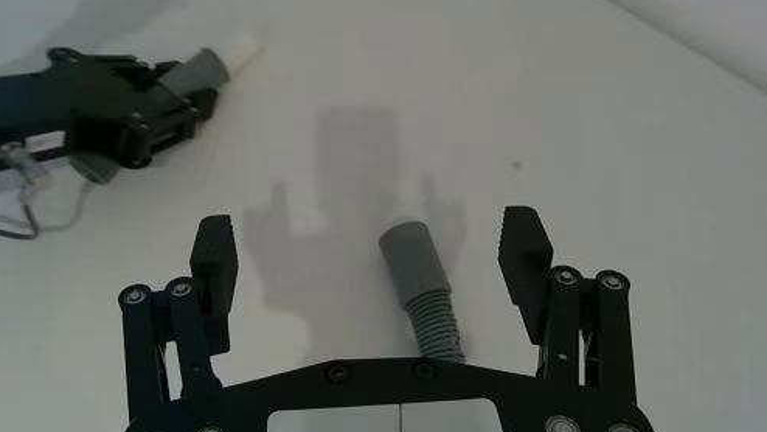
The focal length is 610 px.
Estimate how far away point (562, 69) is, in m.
0.40
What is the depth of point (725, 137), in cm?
37.3
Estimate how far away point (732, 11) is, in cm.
38.9
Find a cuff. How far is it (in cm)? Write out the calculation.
Pixel: (406, 254)
Endpoints: (389, 271), (436, 254)
Span in the image = sqrt((436 - 389)**2 + (271 - 254)**2) = 50 px
Physical span ~ 2.7 cm
Distance from the camera = focal length * physical span / span in the image = 610 * 2.7 / 50 = 32.9 cm
